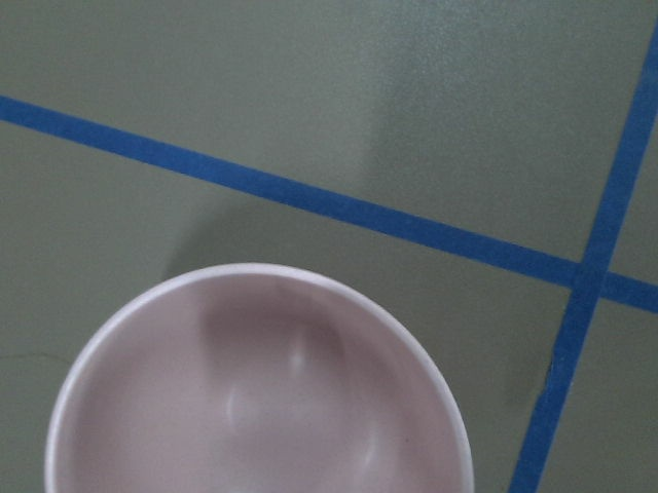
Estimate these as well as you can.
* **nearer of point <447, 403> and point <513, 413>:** Point <447, 403>
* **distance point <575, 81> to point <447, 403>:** 129 mm
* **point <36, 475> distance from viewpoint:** 200 mm
